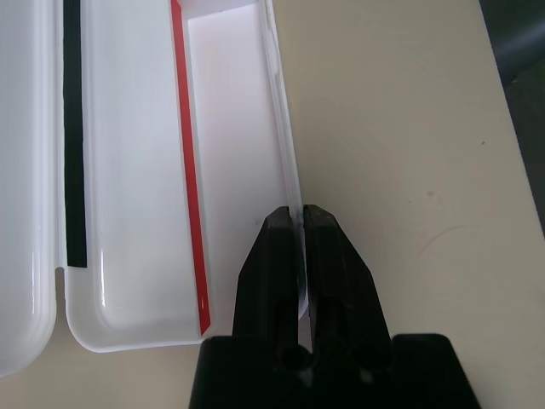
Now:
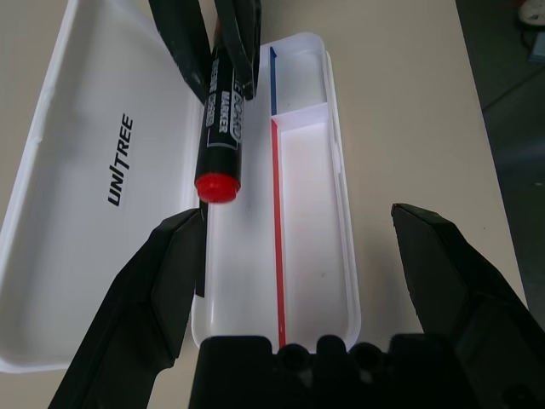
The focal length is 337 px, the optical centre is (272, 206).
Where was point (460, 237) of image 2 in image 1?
on the gripper
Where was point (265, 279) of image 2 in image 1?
[188, 234]
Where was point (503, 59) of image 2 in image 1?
out of view
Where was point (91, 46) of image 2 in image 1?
out of view
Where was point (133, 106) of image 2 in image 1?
out of view
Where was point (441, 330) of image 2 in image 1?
on the gripper
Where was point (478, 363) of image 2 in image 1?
on the gripper
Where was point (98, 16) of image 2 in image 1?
out of view
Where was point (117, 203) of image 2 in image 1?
out of view
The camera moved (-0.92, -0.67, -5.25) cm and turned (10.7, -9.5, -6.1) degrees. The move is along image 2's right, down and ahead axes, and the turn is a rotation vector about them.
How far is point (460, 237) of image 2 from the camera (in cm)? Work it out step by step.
Same point in image 1: it moves with the camera, so can't triangulate
Estimated depth ≈ 8.9 cm
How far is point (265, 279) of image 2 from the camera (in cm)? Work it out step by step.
Same point in image 1: (188, 234)
Lens distortion: small
With the camera's turn undone = (188, 234) rotated by (-10.7, 9.5, 6.1) degrees = (238, 291)
Shift in x = 238 − 265 = -27 px
Pixels from centre = 238 − 272 = -34 px
Depth = (focal length × move right − pixels from centre × move ahead) ÷ shift = (337 × (-0.92) − (-34) × (-5.25)) ÷ (-27) = (-310.04 − 178.5) ÷ (-27) = -488.54 ÷ (-27) = 18.1 cm
